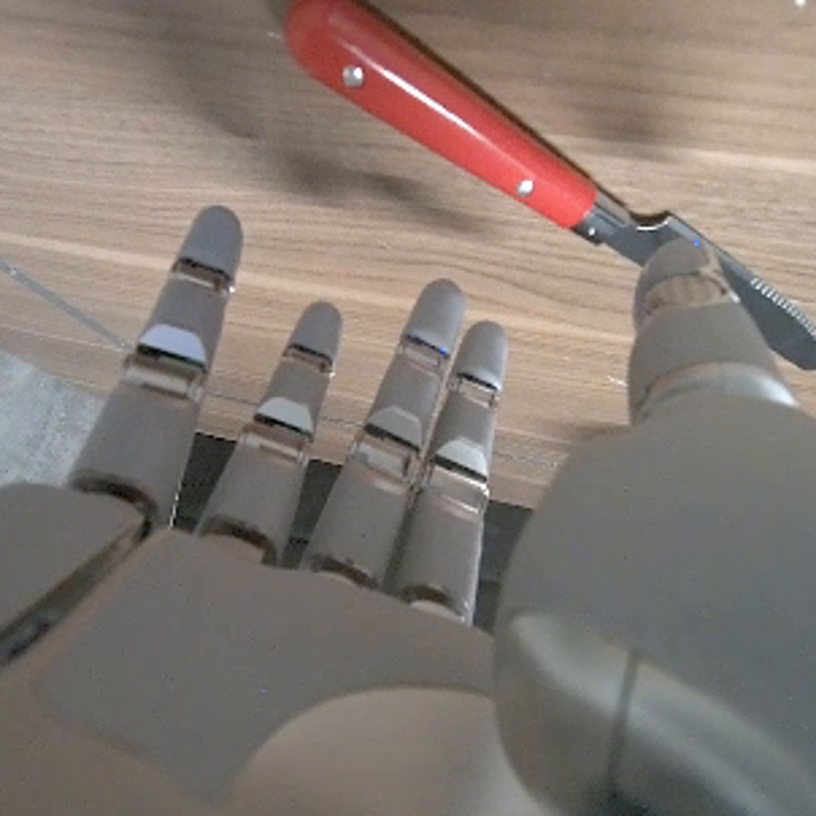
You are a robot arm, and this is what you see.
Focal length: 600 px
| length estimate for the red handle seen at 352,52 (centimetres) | 8.6 |
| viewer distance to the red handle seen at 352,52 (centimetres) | 13.1 |
